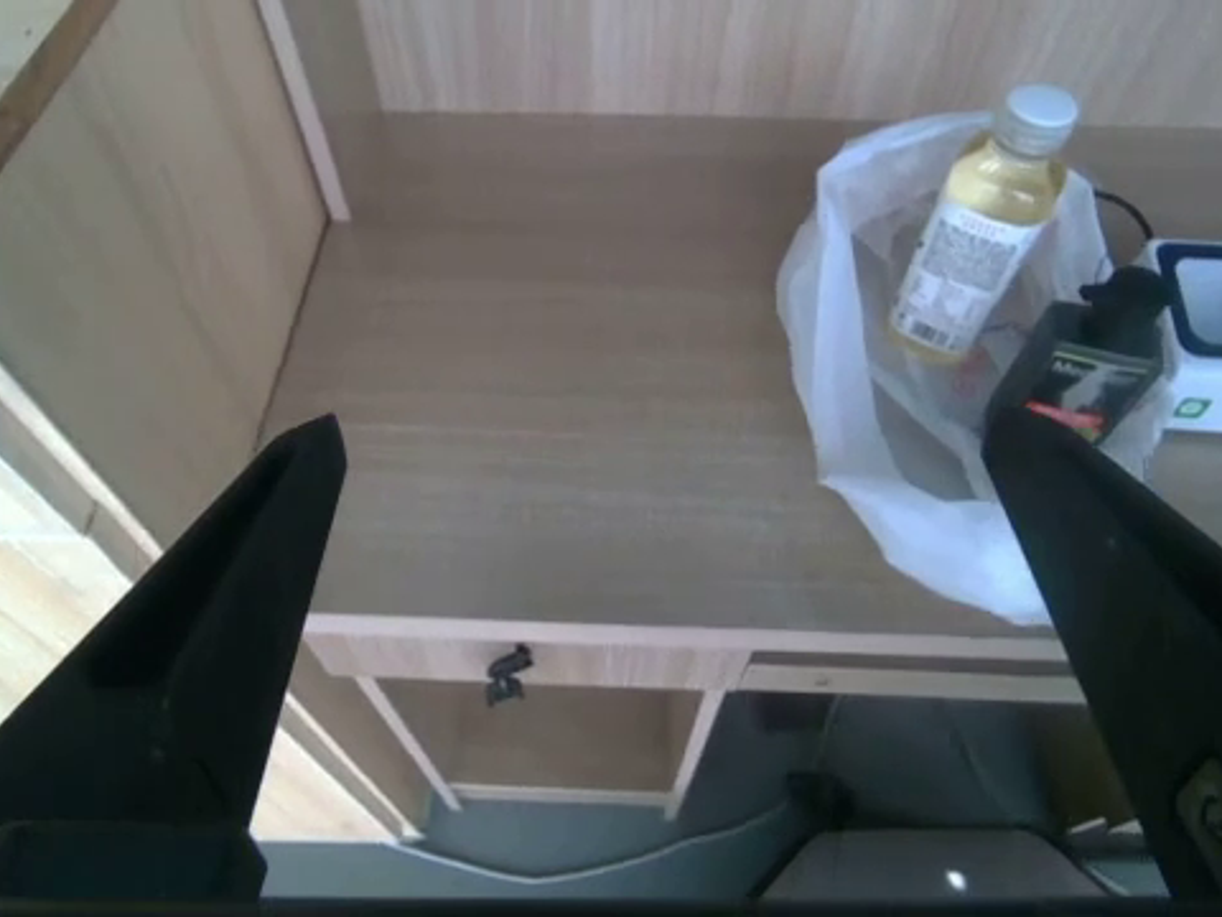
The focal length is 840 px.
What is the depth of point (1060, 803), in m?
1.017
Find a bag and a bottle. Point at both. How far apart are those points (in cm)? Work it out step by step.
Bag: at (897, 408), depth ≈ 51.6 cm
Bottle: at (1004, 182), depth ≈ 44.6 cm
Gap in the image plane ≈ 12.1 cm
Depth gap = 51.6 - 44.6 = 7.0 cm
Total distance = √(gap in the image plane² + depth gap²) = √(12.1² + 7.0²) = 14.0 cm
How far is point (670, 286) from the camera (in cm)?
59.5
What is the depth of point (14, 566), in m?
0.383
